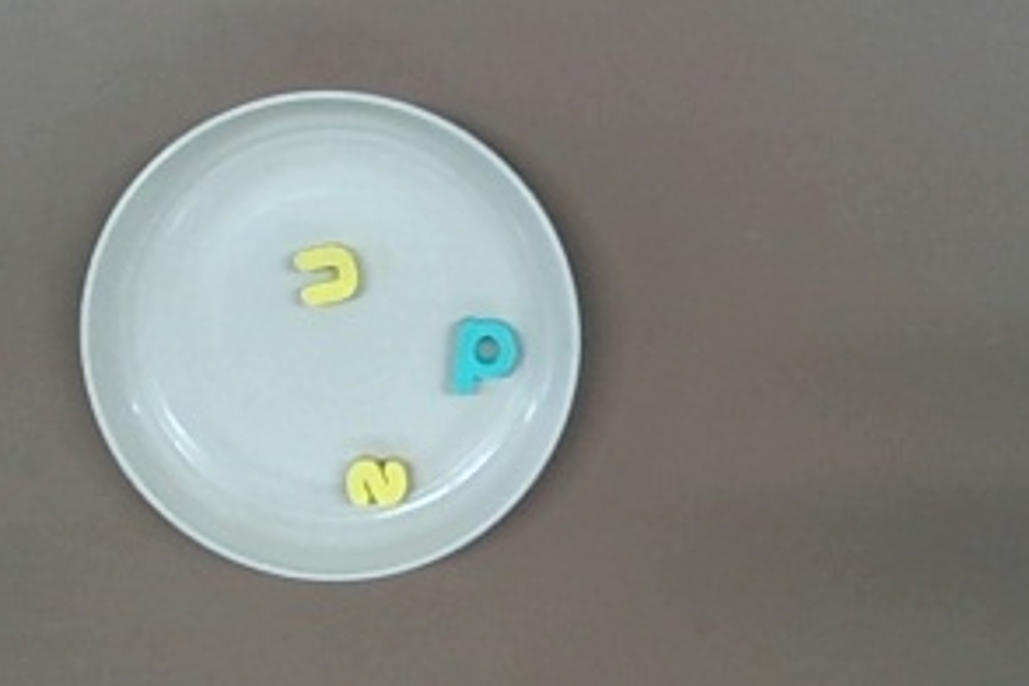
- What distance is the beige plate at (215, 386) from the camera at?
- ~56.0 cm
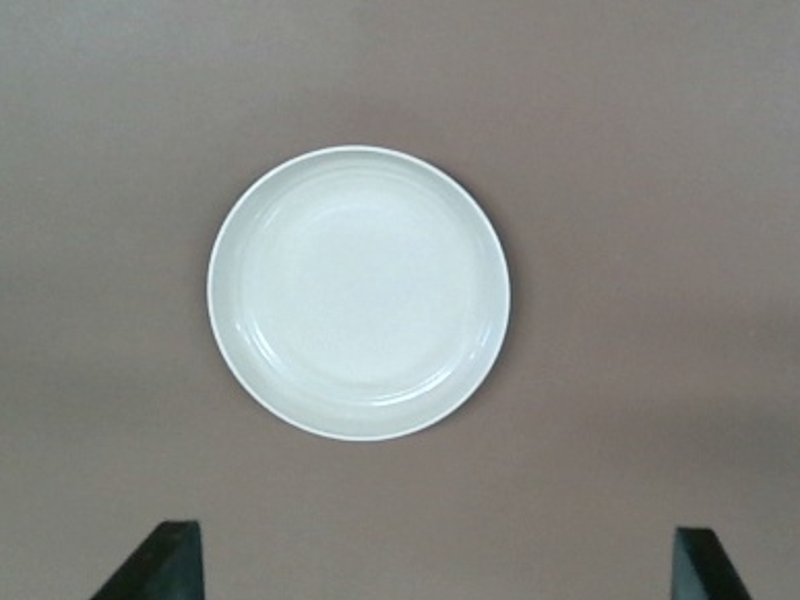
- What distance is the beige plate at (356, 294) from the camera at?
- ~54.5 cm
